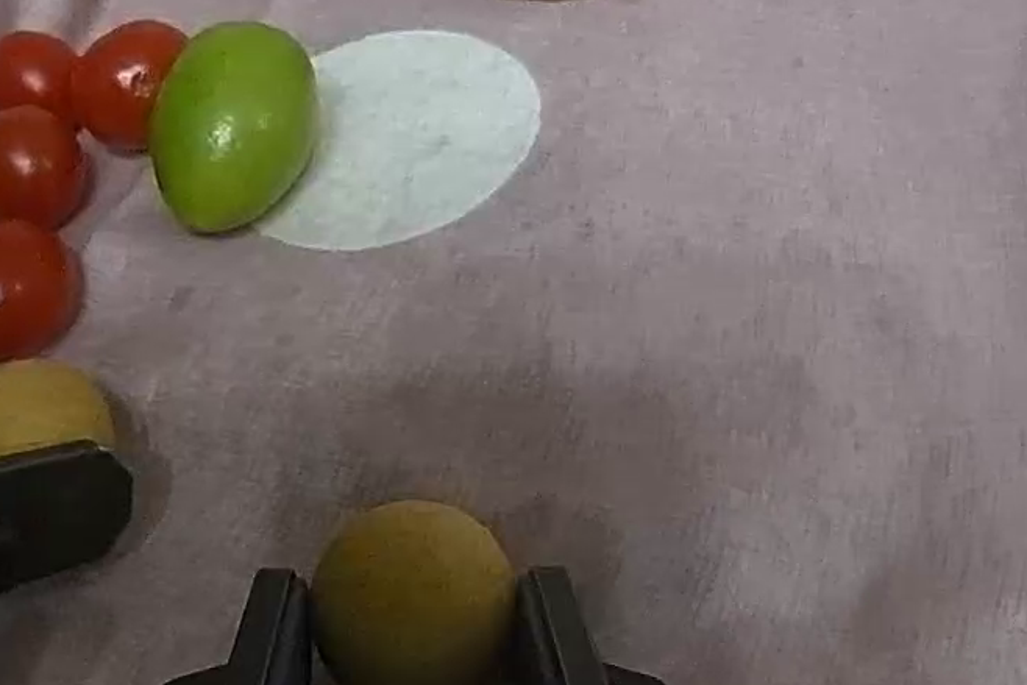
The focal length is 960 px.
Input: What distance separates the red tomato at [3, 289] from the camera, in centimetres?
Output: Around 16.8 centimetres.
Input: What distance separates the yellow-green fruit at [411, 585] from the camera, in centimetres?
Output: Around 11.1 centimetres.
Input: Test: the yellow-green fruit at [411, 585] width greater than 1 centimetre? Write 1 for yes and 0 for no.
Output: 1
